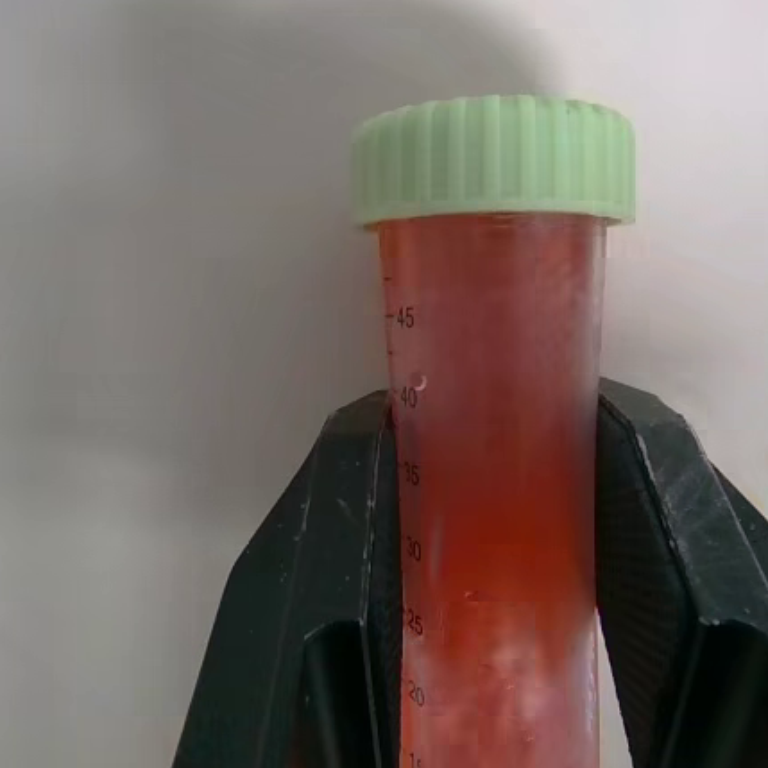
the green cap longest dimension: 3.1 cm
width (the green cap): 1.2 cm
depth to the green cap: 7.2 cm
